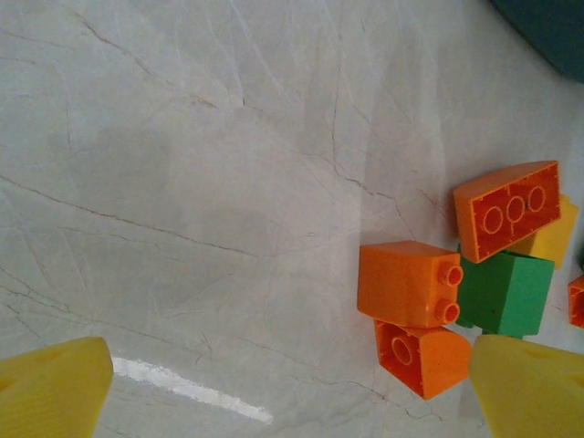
Q: If the orange brick at (429, 359) were shoved to the left across the picture, would it head toward the edge or the middle?
A: The middle.
Q: To move the orange lego at (504, 205) toward the middle of the image, do I slide it left or right?
A: Left.
Q: If you faced the camera, which of your ears, right or left, would be farther from the orange lego at (504, 205)?
A: Right.
Q: Relative to the orange brick at (429, 359), is steering to the right a move toward or away from it?
A: Toward.
